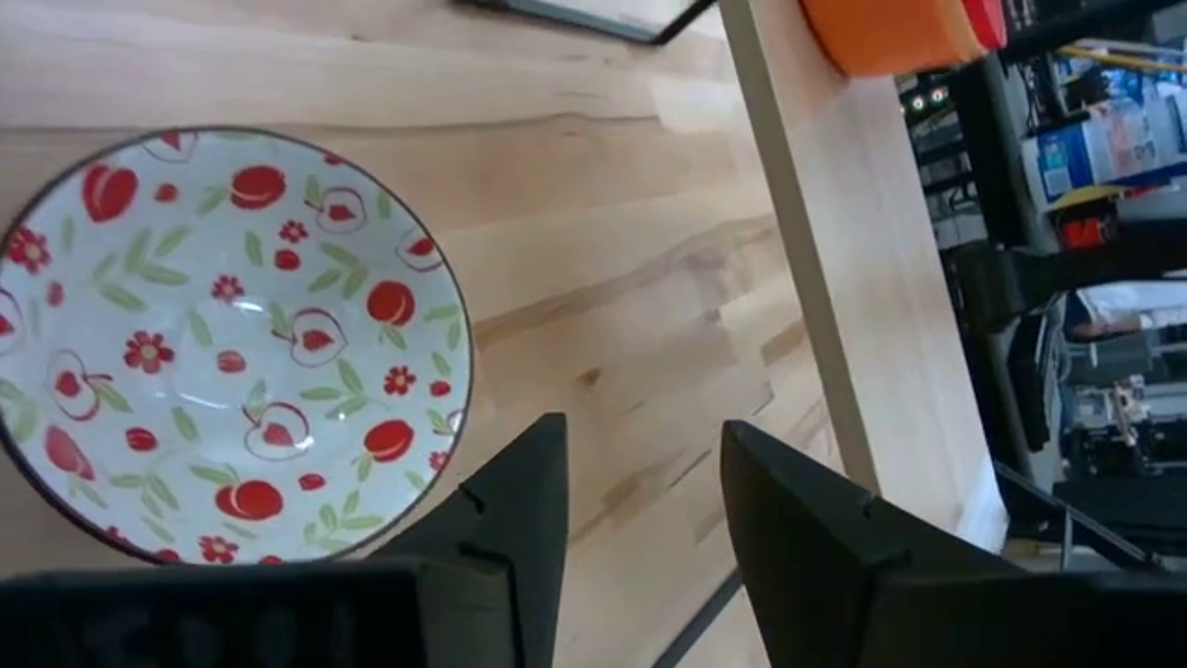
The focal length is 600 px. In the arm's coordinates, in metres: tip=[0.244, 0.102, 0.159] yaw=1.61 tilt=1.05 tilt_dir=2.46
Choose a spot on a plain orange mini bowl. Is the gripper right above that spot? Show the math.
Plain orange mini bowl: at (883, 36)
Going straight down, the gripper lands at: (320, 496)
Offset right in the picture ~ 0.126 m
Offset up in the picture ~ 0.182 m
Picture right, in the arm's axes = (cos(yaw), sin(yaw)) = (cos(1.61), sin(1.61)) = (-0.039, 0.999)
Picture up, in the arm's axes = (-sin(yaw), cos(yaw)) = (-0.999, -0.039)
Move = offset right * picture right + offset up * picture up = 0.126 * (-0.039, 0.999) + 0.182 * (-0.999, -0.039) = (-0.187, 0.119) m
New position = tip + move = (0.244, 0.102) + (-0.187, 0.119) = (0.057, 0.221) m
Length of the move = sqrt((-0.187)**2 + 0.119**2) = 0.222 m
Lined up (within 0.02 m)? 0.222 >= 0.02, so no
